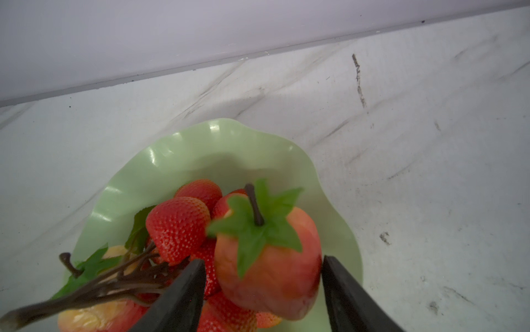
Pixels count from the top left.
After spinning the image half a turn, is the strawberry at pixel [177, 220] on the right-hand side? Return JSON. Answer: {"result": "yes"}
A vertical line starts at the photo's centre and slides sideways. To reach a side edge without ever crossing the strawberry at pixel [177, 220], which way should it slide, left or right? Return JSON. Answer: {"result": "right"}
